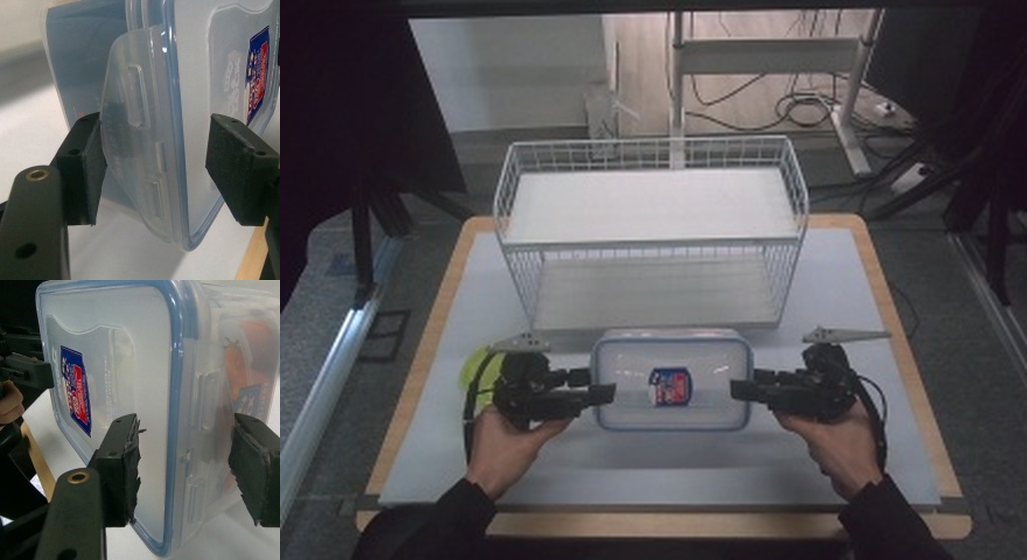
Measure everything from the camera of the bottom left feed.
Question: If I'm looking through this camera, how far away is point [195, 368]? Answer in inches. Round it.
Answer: 3 inches.

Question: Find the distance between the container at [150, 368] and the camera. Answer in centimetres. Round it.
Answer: 10 centimetres.

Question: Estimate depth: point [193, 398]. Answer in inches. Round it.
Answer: 3 inches.

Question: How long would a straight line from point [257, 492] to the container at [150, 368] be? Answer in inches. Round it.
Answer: 2 inches.

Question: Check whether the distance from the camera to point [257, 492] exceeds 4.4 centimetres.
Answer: Yes.

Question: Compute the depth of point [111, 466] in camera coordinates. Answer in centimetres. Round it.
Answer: 7 centimetres.

